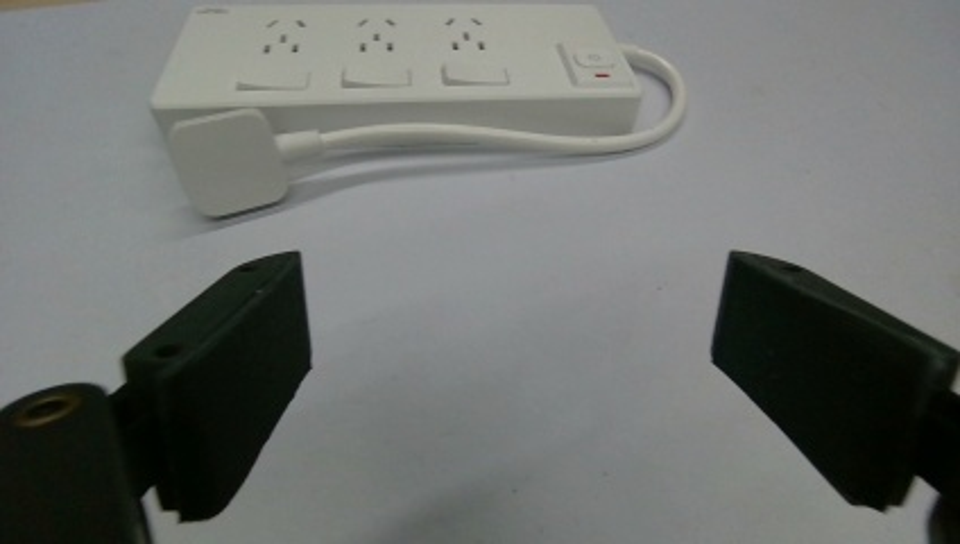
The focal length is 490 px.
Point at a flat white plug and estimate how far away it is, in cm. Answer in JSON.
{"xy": [227, 162], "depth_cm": 18.2}
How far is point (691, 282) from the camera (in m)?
0.189
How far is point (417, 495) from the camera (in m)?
0.138
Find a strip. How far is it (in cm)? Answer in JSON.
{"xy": [397, 62], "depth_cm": 22.6}
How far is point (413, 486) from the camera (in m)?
0.139
